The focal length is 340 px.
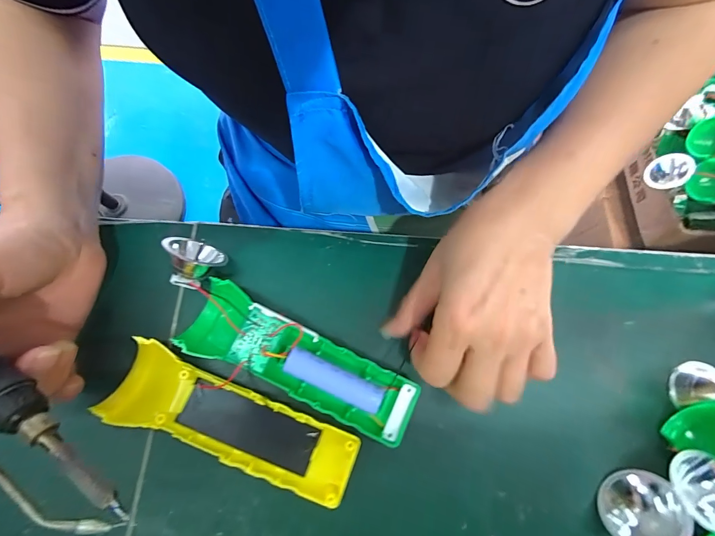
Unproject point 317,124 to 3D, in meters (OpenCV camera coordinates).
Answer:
(-0.020, -0.071, 0.169)

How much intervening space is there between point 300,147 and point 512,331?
154mm

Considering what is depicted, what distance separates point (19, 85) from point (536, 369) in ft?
1.272

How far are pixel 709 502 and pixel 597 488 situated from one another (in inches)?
2.40

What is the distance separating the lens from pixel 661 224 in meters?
0.448

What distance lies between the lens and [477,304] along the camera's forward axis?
0.191m

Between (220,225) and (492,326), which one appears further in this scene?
(220,225)

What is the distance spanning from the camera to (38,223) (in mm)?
199

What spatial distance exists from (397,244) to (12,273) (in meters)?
0.234

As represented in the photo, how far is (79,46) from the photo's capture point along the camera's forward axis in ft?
0.852

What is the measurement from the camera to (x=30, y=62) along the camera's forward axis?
0.772 ft

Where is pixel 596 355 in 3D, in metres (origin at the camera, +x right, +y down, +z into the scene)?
(0.183, 0.067, 0.263)

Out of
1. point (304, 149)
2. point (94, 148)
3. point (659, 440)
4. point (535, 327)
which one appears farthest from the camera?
point (94, 148)

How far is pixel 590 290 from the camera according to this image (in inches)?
10.86

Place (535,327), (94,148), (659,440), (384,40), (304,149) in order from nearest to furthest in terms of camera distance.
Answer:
1. (384,40)
2. (304,149)
3. (535,327)
4. (659,440)
5. (94,148)

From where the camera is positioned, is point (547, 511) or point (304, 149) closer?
point (304, 149)

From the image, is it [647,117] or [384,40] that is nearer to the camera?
[384,40]

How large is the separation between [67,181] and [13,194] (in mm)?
30

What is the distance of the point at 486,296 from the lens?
0.193m

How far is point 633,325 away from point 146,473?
1.186 feet

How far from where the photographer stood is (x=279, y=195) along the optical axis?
0.339m

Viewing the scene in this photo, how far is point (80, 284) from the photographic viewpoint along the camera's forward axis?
224 mm

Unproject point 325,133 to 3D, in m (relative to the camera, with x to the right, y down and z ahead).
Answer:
(-0.016, -0.068, 0.174)
